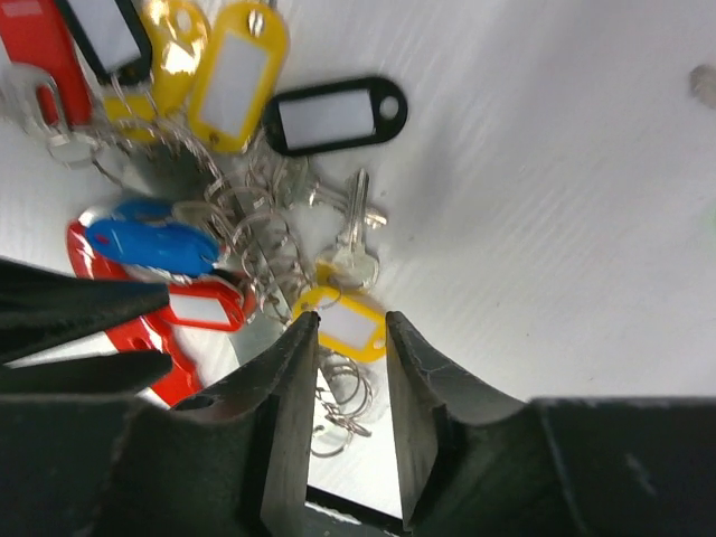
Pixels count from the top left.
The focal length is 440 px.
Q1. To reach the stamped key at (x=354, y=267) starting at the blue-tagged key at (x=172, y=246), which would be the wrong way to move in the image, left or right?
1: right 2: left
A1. 2

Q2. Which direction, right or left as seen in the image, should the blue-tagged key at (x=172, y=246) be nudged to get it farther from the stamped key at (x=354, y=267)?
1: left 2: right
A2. 1

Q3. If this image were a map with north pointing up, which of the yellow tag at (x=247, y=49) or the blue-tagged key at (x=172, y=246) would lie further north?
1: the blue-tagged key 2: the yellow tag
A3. 2

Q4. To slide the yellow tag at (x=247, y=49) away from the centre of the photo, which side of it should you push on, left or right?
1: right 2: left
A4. 1

